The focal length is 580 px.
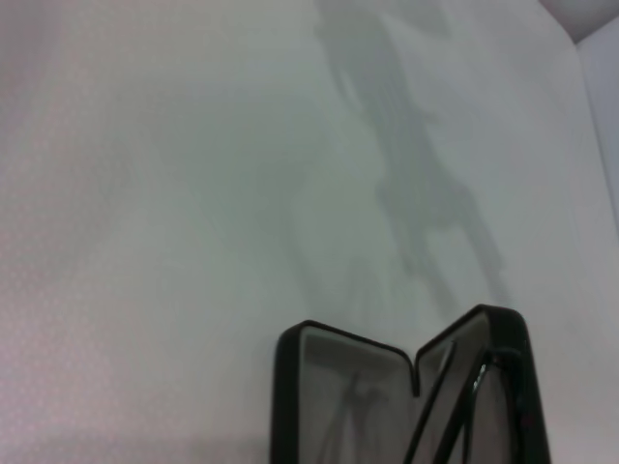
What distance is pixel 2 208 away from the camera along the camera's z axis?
16.0 centimetres

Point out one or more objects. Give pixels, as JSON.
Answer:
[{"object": "glasses", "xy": [456, 406]}, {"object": "open case", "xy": [280, 388]}]

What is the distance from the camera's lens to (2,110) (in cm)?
17.0
